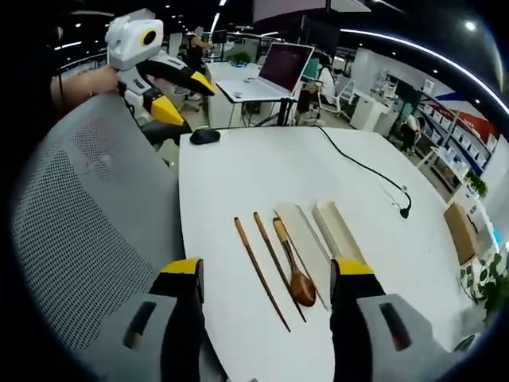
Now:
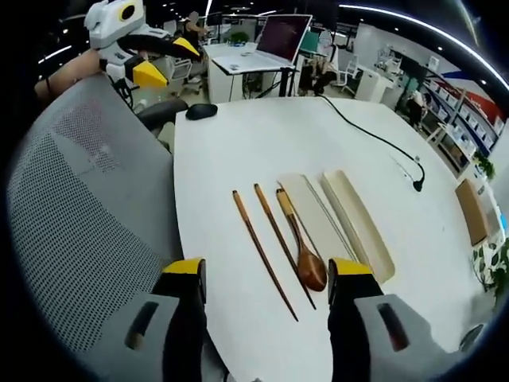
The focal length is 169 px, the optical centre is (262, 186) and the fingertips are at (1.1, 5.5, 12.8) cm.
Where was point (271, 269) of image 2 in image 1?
[267, 287]
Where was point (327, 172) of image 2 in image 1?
[319, 203]
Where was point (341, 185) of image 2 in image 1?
[331, 216]
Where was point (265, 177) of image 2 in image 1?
[262, 205]
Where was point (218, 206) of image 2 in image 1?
[221, 231]
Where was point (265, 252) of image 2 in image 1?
[263, 272]
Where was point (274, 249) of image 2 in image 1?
[271, 271]
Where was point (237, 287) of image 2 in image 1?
[237, 302]
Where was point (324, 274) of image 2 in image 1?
[313, 292]
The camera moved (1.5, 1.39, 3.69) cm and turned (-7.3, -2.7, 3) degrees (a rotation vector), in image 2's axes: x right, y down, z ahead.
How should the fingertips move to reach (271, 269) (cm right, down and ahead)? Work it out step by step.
Same point in image 1: (267, 287)
Lens distortion: too large to triangulate
Depth by eye ~ 21.6 cm
Right of the camera ~ 1.3 cm
Down from the camera ~ 11.6 cm
From the fingertips = (right, down, depth) - fingertips = (1.3, 11.6, 21.6) - (1.1, 5.5, 12.8) = (0.2, 6.1, 8.8) cm
Between the fingers? no
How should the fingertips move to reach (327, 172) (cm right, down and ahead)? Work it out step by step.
Same point in image 1: (319, 203)
Lens distortion: small
With the camera's turn undone = (319, 203) rotated by (7.3, 2.7, -3) degrees = (328, 178)
Shift in y = 178 - 172 = 6 px, too small to triangulate
Depth by eye ~ 33.9 cm
Right of the camera ~ 13.7 cm
Down from the camera ~ -3.0 cm
From the fingertips = (right, down, depth) - fingertips = (13.7, -3.0, 33.9) - (1.1, 5.5, 12.8) = (12.6, -8.5, 21.1) cm
Between the fingers? no
